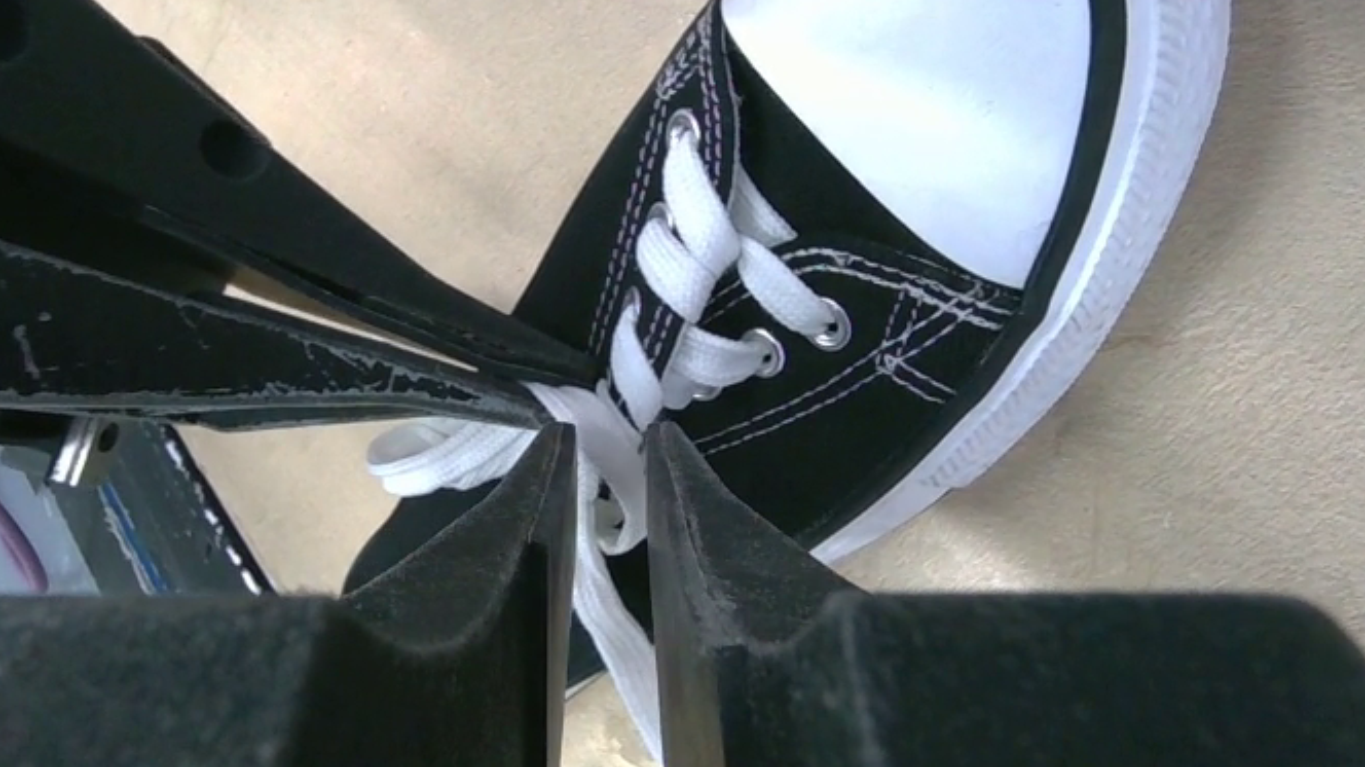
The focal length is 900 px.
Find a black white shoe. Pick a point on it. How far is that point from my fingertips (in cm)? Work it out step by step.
Where the fingertips would meet: pixel (609, 436), depth ≈ 15.0 cm
Black white shoe: pixel (860, 237), depth ≈ 13.9 cm
Forward = object depth - fingertip depth = 13.9 - 15.0 = -1.1 cm
Right of the fingertips ≈ 3.9 cm
Down from the fingertips ≈ -3.2 cm
Total distance = sqrt(forward^2 + right^2 + down^2) = sqrt((-1.1)^2 + 3.9^2 + (-3.2)^2) = 5.2 cm
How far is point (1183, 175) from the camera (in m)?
0.125
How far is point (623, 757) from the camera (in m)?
0.230
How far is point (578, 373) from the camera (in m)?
0.166
